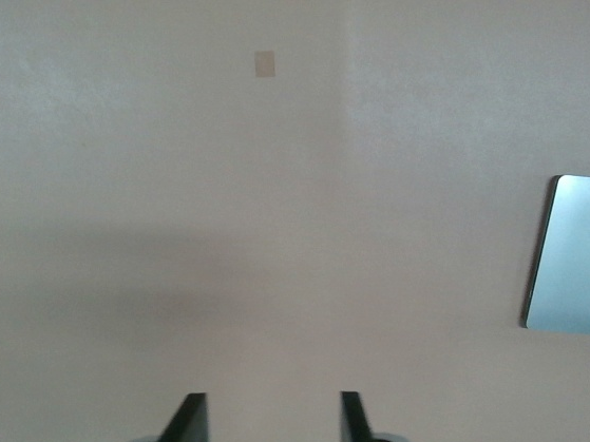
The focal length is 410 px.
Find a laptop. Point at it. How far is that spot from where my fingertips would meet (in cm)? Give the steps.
Where the fingertips would meet: pixel (274, 412), depth ~ 16.4 cm
Laptop: pixel (587, 258), depth ~ 53.6 cm
Forward = object depth - fingertip depth = 53.6 - 16.4 = 37.2 cm
Right of the fingertips ~ 39.1 cm
Down from the fingertips ~ -6.1 cm
Straight-line distance = sqrt(forward**2 + right**2 + down**2) = sqrt(37.2**2 + 39.1**2 + (-6.1)**2) = 54.3 cm
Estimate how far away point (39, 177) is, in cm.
52.8
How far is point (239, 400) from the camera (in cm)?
59.9
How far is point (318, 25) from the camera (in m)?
0.48
